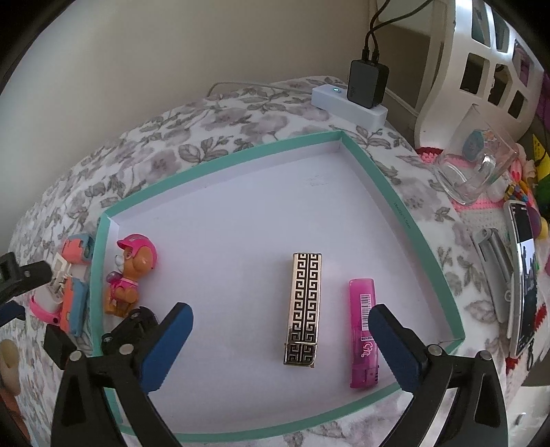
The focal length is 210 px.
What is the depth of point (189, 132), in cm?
27.8
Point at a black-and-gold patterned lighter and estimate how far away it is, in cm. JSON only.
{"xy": [300, 346], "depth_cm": 12.3}
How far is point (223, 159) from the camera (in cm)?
19.4
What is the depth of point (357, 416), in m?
0.108
